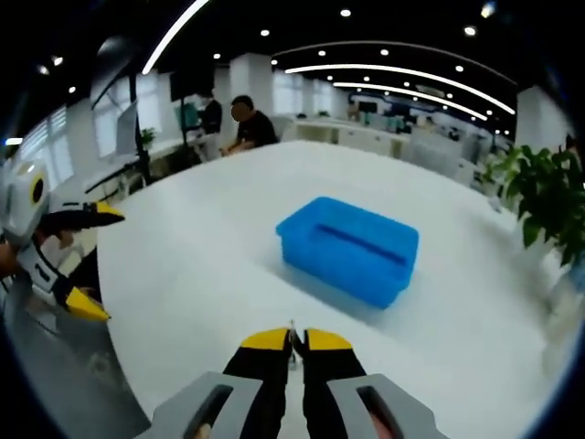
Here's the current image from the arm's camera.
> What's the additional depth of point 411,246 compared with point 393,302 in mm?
32
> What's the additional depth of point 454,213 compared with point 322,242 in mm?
106
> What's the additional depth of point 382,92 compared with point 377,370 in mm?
3848
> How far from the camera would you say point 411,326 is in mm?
177
